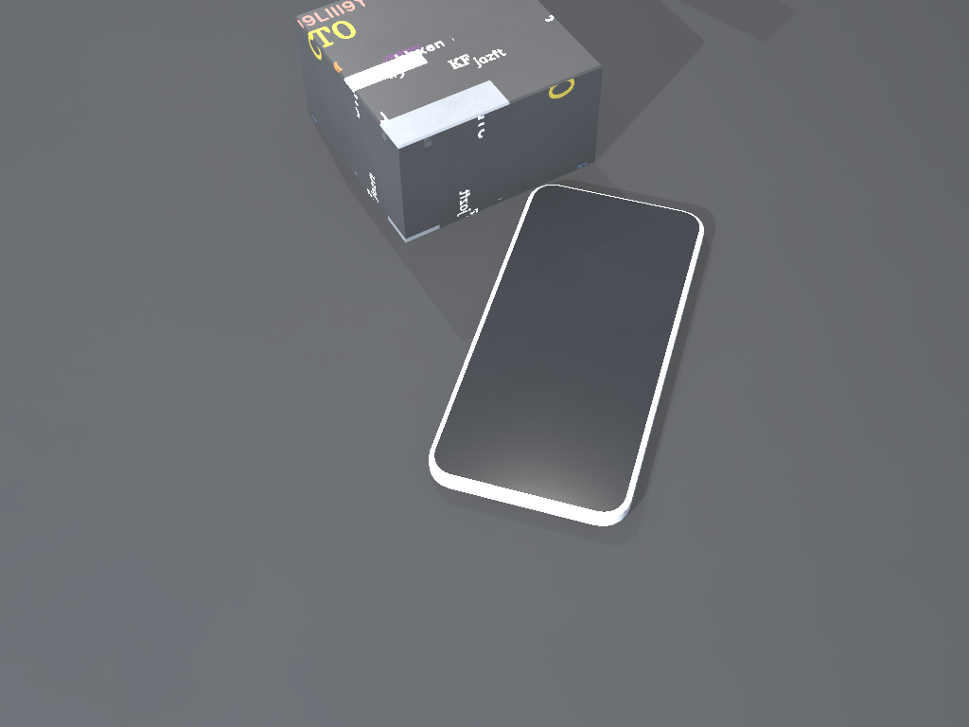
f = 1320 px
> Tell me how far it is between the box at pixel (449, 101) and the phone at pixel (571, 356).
11.5 centimeters
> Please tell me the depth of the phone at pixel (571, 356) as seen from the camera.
51.5 centimeters
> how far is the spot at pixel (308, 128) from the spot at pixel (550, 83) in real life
12.6 centimeters
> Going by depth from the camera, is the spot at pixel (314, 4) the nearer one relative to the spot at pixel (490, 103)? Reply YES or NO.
NO
